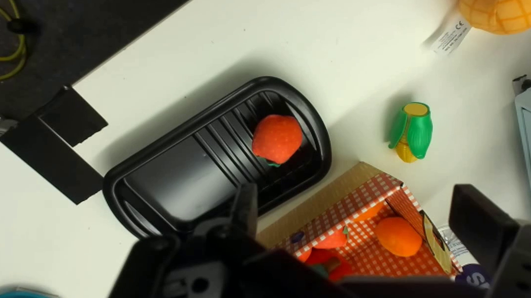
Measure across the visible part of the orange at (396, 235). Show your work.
Real size ≈ 6.1 cm
Opposite edges: (381, 219), (415, 255)
Size in the image = √((415 - 381)² + (255 - 219)²) = 50 px
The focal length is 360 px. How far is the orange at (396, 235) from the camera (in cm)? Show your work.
Distance = focal length · real size / size in the image = 360 · 6.1 / 50 = 43.9 cm
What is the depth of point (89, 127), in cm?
38.5
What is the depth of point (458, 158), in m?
0.495
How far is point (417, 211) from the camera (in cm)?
39.2
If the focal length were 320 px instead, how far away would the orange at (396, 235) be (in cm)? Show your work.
Distance = focal length · real size / size in the image = 320 · 6.1 / 50 = 39.0 cm
